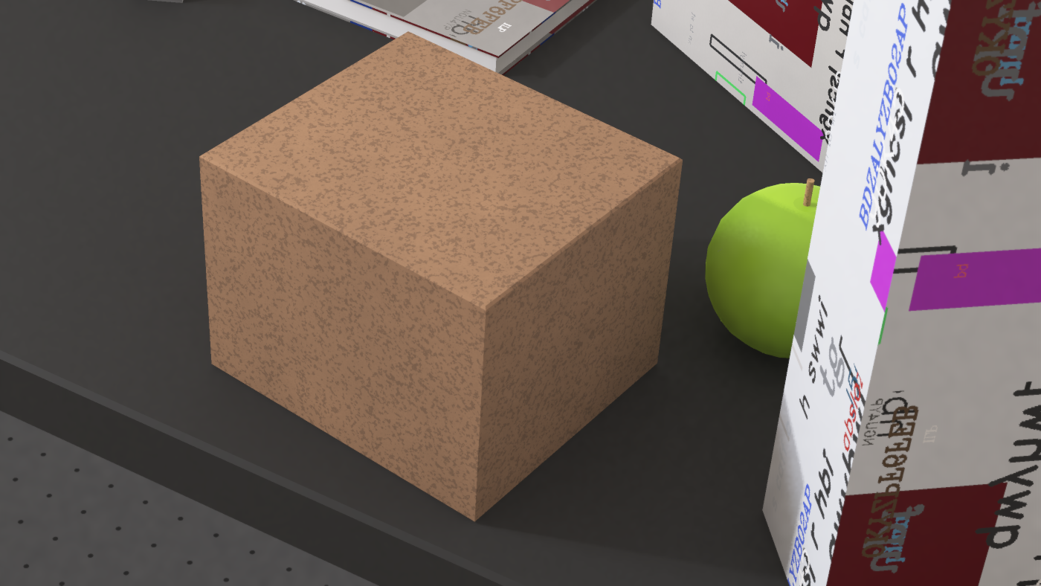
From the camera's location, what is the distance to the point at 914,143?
494 millimetres

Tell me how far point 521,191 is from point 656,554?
0.123 meters

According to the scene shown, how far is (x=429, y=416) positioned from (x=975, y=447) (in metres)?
0.171

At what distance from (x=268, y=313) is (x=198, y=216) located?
0.117 m

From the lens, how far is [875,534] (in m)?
0.579

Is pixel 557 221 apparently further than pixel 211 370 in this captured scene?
No

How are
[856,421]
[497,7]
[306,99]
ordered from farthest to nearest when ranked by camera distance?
[497,7], [306,99], [856,421]

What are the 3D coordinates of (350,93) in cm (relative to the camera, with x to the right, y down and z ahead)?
(-5.7, -6.7, 67.1)

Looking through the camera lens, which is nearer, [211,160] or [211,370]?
[211,160]

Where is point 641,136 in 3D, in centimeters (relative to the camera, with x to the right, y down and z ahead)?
(4.9, -6.4, 81.9)

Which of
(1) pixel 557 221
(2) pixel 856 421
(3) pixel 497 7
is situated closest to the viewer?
(2) pixel 856 421

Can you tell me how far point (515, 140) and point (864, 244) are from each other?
0.509 feet

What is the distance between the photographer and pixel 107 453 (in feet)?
2.276

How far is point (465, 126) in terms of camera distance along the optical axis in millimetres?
660

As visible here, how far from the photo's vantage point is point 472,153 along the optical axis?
648mm

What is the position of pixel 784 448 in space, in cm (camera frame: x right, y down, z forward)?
(8.2, 4.8, 62.4)

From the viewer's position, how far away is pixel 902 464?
562mm

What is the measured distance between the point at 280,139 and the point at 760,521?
19.9 cm

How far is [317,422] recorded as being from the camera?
2.201ft

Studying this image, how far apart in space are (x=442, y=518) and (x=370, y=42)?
11.38 inches

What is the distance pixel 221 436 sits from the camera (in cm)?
66.8

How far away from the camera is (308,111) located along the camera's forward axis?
0.662m

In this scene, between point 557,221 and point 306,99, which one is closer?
point 557,221
